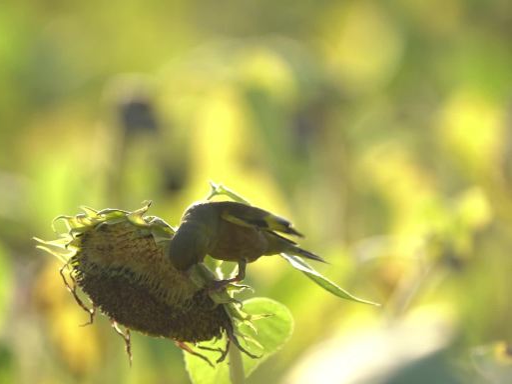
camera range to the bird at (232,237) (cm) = 174
